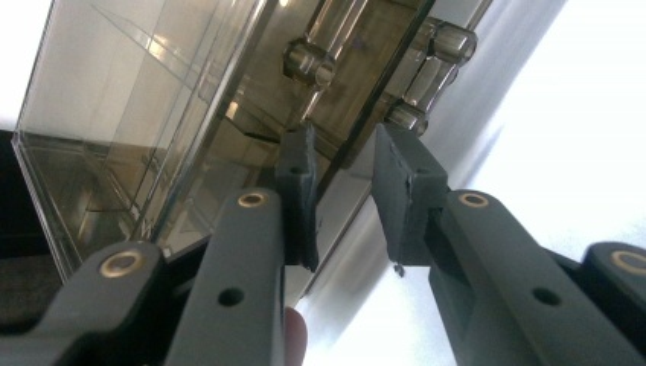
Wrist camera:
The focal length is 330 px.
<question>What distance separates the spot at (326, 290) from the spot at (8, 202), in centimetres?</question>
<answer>It comes to 59.7 cm.</answer>
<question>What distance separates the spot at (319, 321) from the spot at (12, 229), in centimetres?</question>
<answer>It comes to 62.5 cm.</answer>
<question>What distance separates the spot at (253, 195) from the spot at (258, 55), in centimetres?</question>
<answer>It comes to 3.2 cm.</answer>
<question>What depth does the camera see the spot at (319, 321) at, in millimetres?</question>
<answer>174 mm.</answer>
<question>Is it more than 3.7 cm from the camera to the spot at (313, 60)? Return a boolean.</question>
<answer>true</answer>
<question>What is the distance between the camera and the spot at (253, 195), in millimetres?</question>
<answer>78 mm.</answer>
